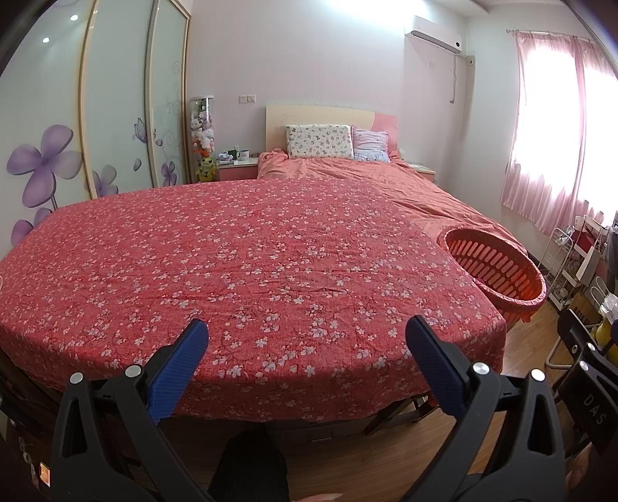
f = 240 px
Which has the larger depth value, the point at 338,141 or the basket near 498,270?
Between the basket near 498,270 and the point at 338,141, the one that lies farther from the camera is the point at 338,141.
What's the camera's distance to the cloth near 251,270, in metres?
In camera coordinates, the cloth near 251,270 has a depth of 0.298 m.
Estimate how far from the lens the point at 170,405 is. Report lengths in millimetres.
The point at 170,405 appears at a camera distance of 64 mm.
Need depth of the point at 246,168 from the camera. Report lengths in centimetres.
The point at 246,168 sits 209.3 cm from the camera.
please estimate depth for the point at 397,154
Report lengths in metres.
The depth of the point at 397,154 is 2.432 m.
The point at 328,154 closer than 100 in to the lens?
yes
